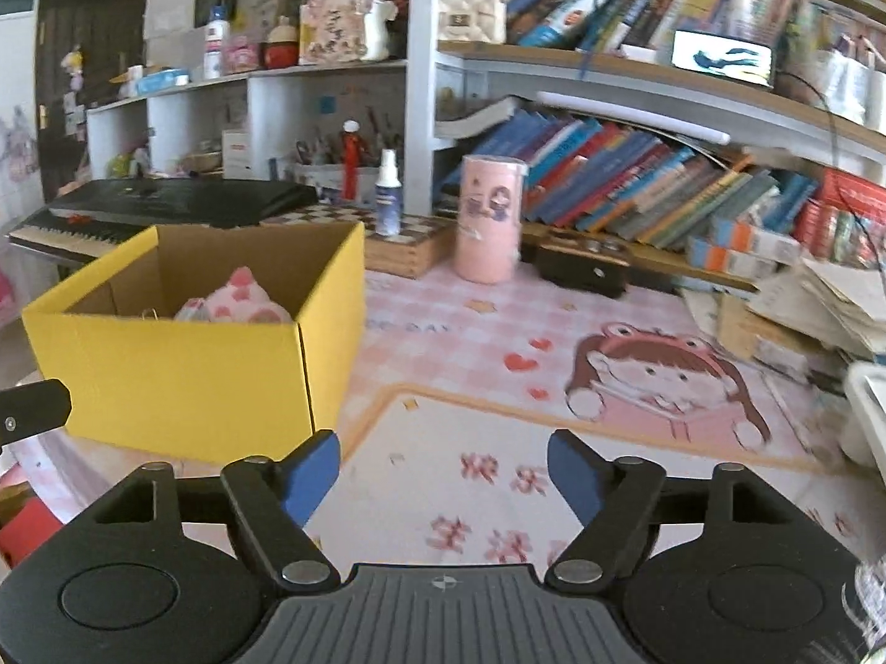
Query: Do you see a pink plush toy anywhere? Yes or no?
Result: Yes.
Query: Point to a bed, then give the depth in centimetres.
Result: I can't see the bed here.
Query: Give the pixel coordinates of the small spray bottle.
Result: (386, 195)
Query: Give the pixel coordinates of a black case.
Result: (582, 269)
